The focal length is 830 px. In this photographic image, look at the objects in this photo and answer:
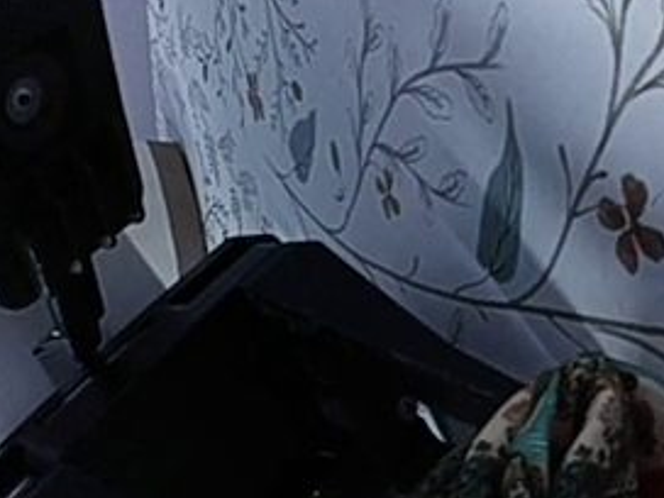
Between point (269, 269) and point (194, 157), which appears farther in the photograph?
point (194, 157)

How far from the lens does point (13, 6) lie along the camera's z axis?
115 millimetres

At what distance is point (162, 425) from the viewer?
5.95 inches

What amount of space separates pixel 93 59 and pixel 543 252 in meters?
0.081

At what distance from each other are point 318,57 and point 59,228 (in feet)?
0.340

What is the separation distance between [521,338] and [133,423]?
0.238 ft

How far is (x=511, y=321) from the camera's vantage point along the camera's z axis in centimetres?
15.1

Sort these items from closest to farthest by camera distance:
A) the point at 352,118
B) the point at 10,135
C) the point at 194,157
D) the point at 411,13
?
1. the point at 10,135
2. the point at 411,13
3. the point at 352,118
4. the point at 194,157

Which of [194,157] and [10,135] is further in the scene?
[194,157]

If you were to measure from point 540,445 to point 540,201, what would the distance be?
0.172ft

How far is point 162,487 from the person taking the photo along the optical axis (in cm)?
15.1

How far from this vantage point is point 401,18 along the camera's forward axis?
0.167 metres

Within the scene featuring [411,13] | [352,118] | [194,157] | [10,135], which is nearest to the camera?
[10,135]

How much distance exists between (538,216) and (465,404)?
33 mm

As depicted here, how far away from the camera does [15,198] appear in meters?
0.127

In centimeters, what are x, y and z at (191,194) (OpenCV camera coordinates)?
(-7.5, -2.9, 44.3)

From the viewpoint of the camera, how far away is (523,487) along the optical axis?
0.288 ft

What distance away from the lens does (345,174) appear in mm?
217

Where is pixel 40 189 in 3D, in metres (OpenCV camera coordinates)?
(-0.048, -0.010, 0.130)

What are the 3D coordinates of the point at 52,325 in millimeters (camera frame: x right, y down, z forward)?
(-58, 15, 166)

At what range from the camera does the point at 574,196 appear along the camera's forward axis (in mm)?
124
